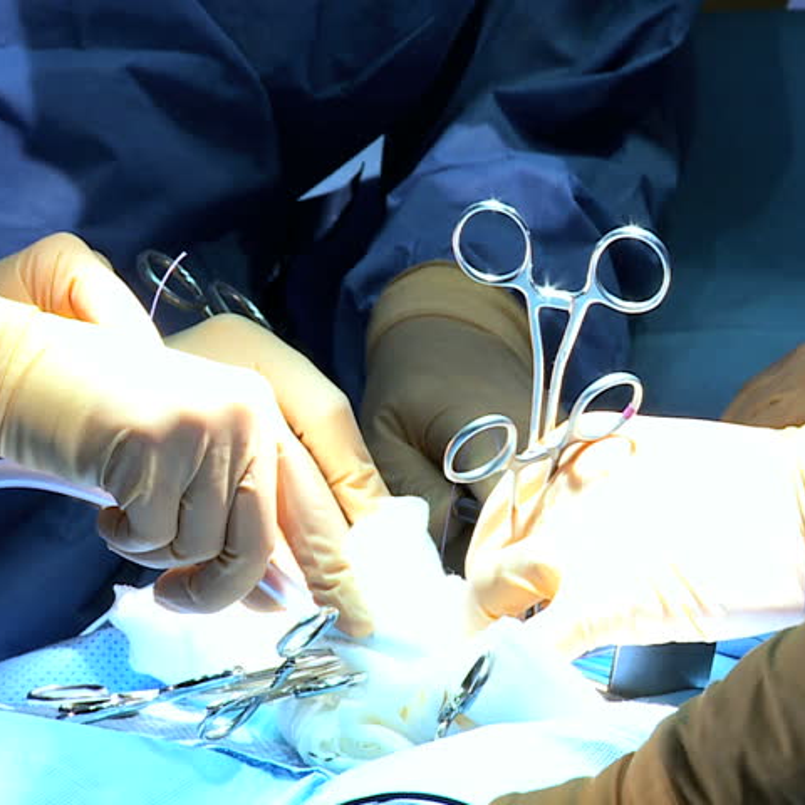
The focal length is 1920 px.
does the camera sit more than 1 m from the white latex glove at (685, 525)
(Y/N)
N
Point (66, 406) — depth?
0.754 m
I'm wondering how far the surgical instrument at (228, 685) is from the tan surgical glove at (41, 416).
0.129 m
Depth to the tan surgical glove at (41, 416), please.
0.759 m
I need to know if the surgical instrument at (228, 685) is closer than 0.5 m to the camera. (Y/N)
N
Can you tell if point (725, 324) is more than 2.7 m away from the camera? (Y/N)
N
